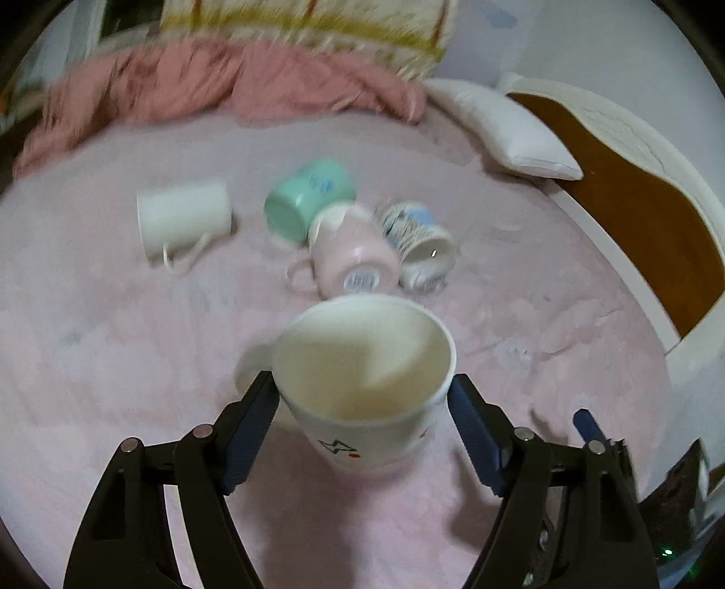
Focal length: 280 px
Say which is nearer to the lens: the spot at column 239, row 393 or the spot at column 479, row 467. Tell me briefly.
the spot at column 479, row 467
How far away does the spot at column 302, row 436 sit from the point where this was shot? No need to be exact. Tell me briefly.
About 0.19 m.
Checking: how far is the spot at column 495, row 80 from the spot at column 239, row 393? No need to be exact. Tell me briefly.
Estimated: 1.62 m.
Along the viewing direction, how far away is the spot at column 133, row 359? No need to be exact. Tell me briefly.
The camera is 0.18 m from the spot at column 133, row 359.
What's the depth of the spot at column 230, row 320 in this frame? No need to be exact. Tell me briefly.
0.24 m, roughly.
